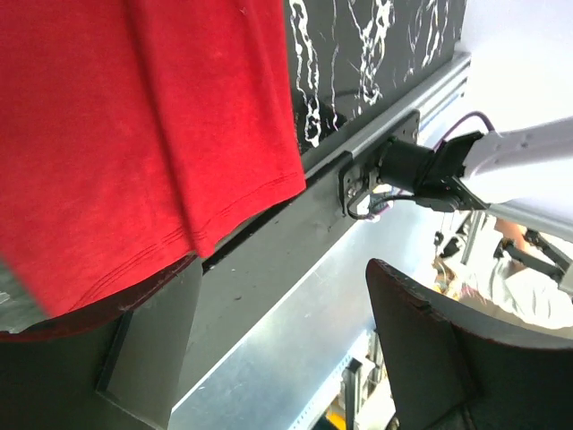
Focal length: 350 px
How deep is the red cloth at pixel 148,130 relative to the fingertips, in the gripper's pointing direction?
10.6 cm forward.

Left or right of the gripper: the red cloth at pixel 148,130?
Left, no doubt.

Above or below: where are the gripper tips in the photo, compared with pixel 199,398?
The gripper tips appear above pixel 199,398 in the photo.

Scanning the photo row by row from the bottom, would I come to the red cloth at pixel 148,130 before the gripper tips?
No.

